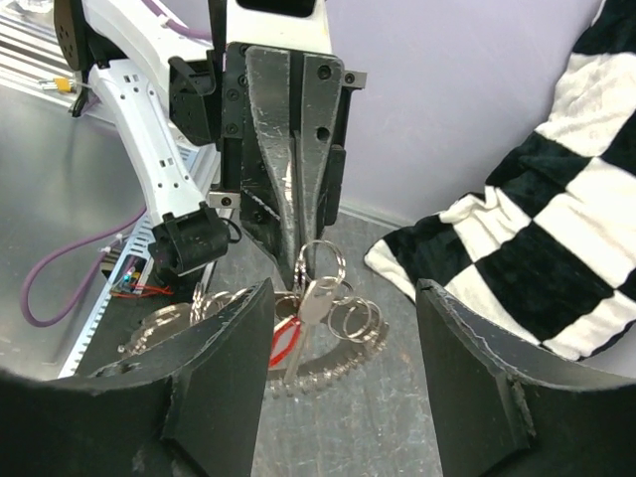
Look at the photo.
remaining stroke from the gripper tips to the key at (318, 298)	2.0 cm
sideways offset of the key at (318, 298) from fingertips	left 1.2 cm
